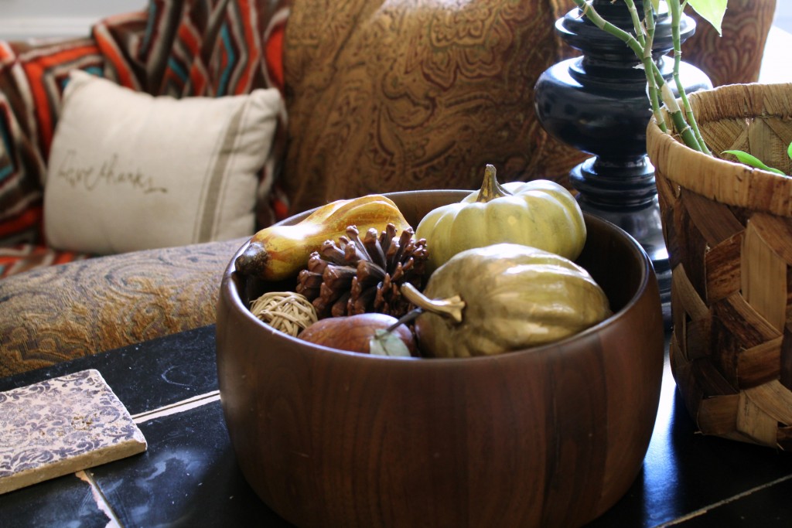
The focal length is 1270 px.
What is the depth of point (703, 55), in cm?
139.5
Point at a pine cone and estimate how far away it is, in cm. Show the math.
Location: (363, 273)
Opposite edges: (296, 291), (426, 254)
Size in the image = √((426 − 296)² + (291 − 254)²) = 135 px
Physical size ≈ 8.7 cm
Distance from the camera = focal length × physical size / size in the image = 1270 × 8.7 / 135 = 81.8 cm
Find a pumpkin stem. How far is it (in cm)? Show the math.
Location: (435, 304)
Opposite edges: (401, 291), (461, 311)
Size in the image = √((461 − 401)² + (311 − 291)²) = 63 px
Physical size ≈ 3.6 cm
Distance from the camera = focal length × physical size / size in the image = 1270 × 3.6 / 63 = 72.6 cm
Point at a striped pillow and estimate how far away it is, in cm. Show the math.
Location: (154, 168)
Opposite edges: (44, 187), (270, 146)
Size in the image = √((270 − 44)² + (187 − 146)²) = 230 px
Physical size ≈ 31.8 cm
Distance from the camera = focal length × physical size / size in the image = 1270 × 31.8 / 230 = 175.6 cm
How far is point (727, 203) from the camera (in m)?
0.748
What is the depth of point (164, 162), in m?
1.736
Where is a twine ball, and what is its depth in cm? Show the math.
Location: (285, 311)
Opposite edges: (250, 303), (317, 318)
Size in the image = √((317 − 250)² + (318 − 303)²) = 69 px
Physical size ≈ 4.3 cm
Distance from the camera = focal length × physical size / size in the image = 1270 × 4.3 / 69 = 79.1 cm
